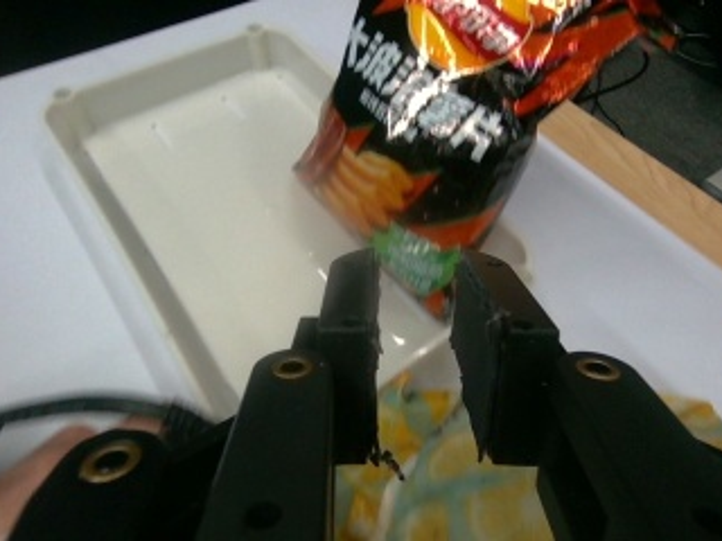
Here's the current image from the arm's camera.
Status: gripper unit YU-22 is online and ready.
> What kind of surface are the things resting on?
They are on a white tabletop.
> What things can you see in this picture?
A chip bag, a white tray, a yellow patterned item, a black cable, part of a hand and black gripper jaws
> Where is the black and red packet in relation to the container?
Over the container's right side
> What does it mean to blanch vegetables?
Boil briefly, then cool in ice water
> quick q: the tray at (195, 192) farther from cam than point (32, 93)? Reply YES or NO.
NO
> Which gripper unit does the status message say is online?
The gripper unit that is online is YU-22.
> depth of point (71, 134)
(in millimeters) Number only.
372
